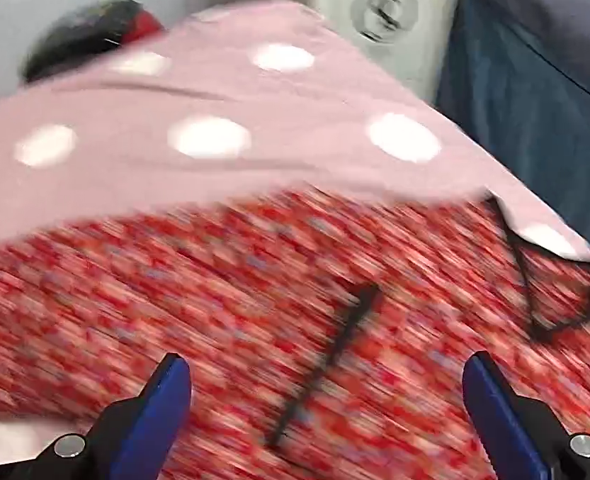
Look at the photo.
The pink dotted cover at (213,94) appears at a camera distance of 48 cm.
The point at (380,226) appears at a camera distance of 31 cm.
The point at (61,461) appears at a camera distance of 7 cm.
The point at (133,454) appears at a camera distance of 8 cm.
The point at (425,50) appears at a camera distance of 92 cm.
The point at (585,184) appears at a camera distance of 86 cm.
